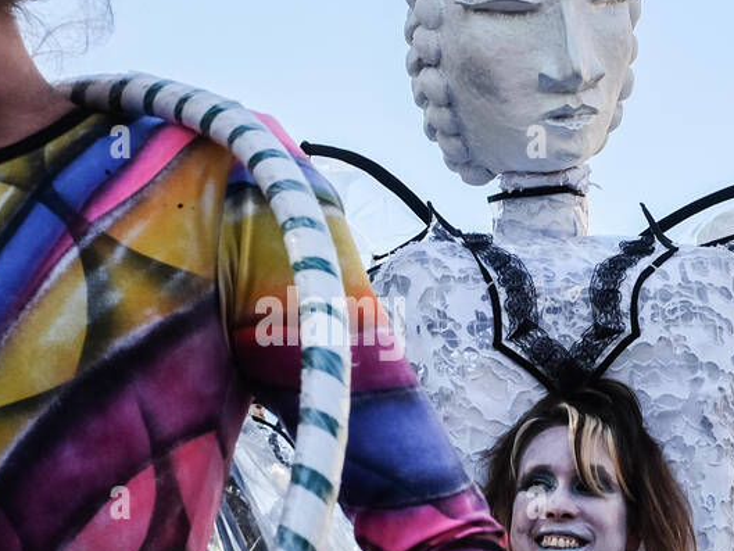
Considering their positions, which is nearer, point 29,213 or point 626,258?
point 29,213

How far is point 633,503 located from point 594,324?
13.3 inches

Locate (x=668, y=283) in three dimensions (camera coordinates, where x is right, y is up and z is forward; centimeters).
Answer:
(51, -1, 357)

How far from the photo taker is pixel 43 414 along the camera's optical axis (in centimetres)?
137

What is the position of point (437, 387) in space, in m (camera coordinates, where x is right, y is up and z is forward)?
(0.12, -0.18, 3.47)

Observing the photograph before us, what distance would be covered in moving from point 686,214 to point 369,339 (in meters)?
2.32

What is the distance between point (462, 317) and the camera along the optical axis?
353 centimetres

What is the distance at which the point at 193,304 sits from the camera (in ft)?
4.71

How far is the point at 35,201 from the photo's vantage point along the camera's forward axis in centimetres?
146

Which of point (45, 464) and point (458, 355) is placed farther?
point (458, 355)

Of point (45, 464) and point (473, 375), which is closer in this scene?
point (45, 464)

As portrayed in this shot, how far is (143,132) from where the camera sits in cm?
151

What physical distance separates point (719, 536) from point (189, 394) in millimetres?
2079

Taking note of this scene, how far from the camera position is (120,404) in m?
1.39

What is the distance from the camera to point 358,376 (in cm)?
144

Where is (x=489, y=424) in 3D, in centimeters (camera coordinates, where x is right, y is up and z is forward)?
(20, -24, 345)

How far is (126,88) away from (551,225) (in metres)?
2.36

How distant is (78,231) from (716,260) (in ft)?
7.59

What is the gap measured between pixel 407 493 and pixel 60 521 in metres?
0.23

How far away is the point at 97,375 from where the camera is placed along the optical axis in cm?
139

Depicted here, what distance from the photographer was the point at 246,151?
142 cm
